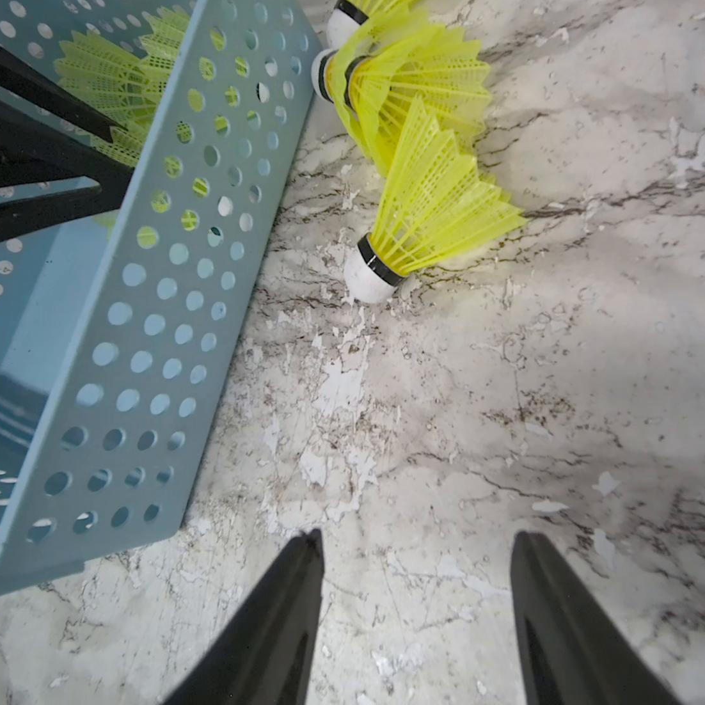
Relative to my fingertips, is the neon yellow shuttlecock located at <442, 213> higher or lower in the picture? Higher.
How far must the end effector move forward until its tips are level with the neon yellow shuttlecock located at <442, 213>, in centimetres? 9.8 centimetres.
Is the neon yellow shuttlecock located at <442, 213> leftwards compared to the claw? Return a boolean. False
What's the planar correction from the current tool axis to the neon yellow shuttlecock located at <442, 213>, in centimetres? Right by 1.3 centimetres, then up by 4.9 centimetres.
